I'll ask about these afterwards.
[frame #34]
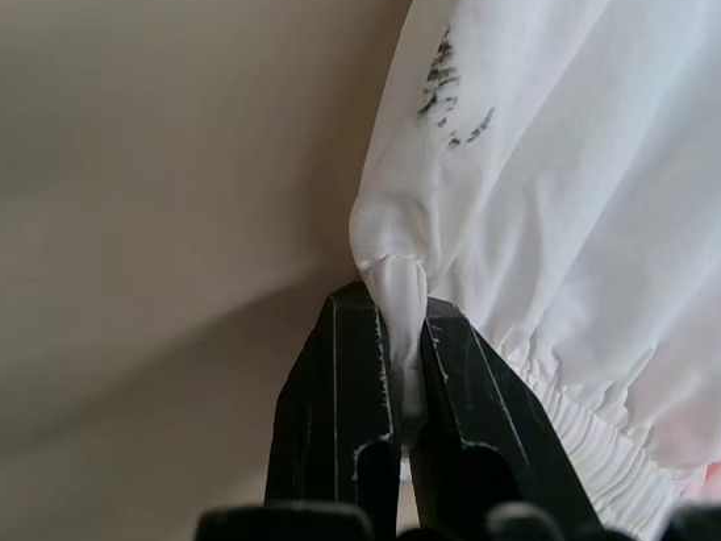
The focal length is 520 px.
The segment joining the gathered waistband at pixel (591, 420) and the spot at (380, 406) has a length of 9cm.
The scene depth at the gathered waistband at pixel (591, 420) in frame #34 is 13cm.
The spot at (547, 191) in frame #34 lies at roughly 9cm from the camera.
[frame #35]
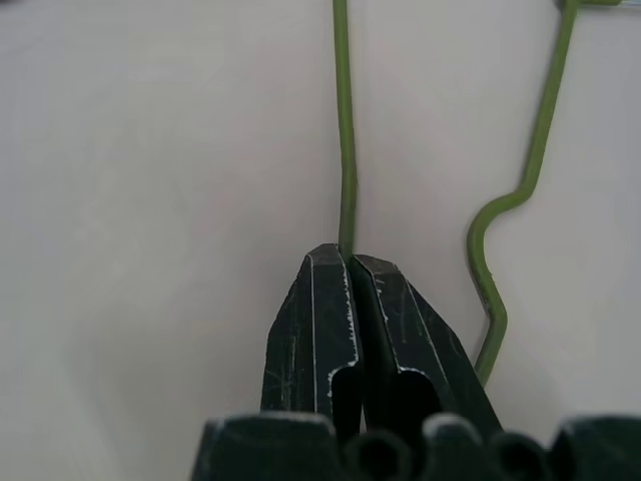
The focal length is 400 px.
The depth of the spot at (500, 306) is 10cm.
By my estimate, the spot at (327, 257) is 8cm from the camera.
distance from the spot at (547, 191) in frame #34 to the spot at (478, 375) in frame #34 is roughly 4cm
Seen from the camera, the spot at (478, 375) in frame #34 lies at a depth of 7cm.
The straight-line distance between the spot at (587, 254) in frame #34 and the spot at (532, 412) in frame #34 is 6cm.
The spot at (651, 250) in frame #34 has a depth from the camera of 11cm.
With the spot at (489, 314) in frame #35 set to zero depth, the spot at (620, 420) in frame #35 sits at -5cm.
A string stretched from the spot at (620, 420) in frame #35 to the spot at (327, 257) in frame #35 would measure 5cm.
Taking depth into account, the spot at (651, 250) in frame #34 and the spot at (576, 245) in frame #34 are 2cm apart.
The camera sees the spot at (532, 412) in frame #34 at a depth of 7cm.
